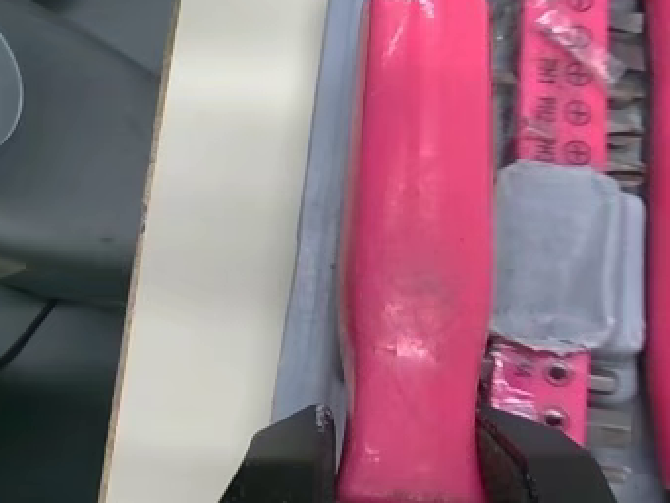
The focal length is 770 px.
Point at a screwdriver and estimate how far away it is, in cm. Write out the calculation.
Position in the image: (415, 246)
Edges: (348, 399), (476, 401)
Apparent span = √((476 − 348)² + (401 − 399)²) = 128 px
Real span ≈ 1.5 cm
Depth = focal length × real span / apparent span = 770 × 1.5 / 128 = 9.0 cm
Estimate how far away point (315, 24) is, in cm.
15.1
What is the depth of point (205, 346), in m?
0.14
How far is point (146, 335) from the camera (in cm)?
14.0
